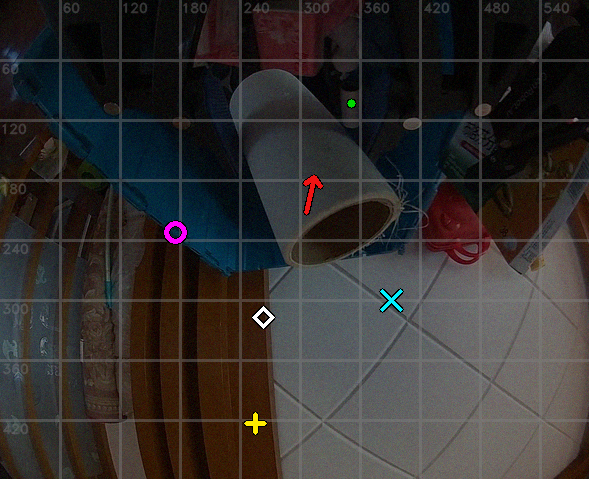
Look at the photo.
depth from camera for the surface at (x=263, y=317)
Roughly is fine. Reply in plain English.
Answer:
The depth of the surface at (x=263, y=317) is 683 millimeters.
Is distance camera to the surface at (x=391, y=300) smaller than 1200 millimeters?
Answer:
Yep.
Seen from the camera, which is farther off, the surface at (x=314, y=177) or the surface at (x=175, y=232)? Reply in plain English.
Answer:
Depth comparison of the surface at (x=314, y=177) and the surface at (x=175, y=232): the farther is the surface at (x=175, y=232).
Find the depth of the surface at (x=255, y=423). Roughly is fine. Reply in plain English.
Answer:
Measured from the camera, the surface at (x=255, y=423) is 556 millimeters away.
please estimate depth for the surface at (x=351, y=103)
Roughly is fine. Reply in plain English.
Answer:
From the lens, the surface at (x=351, y=103) is about 406 millimeters away.
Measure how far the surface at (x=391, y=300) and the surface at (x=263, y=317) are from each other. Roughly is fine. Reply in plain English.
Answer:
Measured point to point, the surface at (x=391, y=300) and the surface at (x=263, y=317) are 404 millimeters apart.
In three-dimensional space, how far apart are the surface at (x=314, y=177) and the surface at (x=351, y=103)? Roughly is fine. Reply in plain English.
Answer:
Going straight from the surface at (x=314, y=177) to the surface at (x=351, y=103) covers 414 millimeters.
